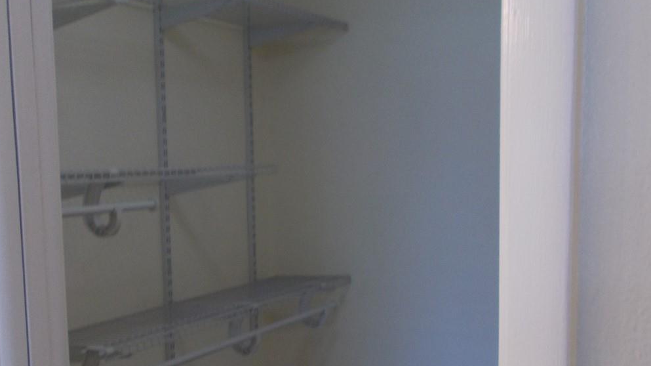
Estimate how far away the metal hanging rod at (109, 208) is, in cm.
169.4
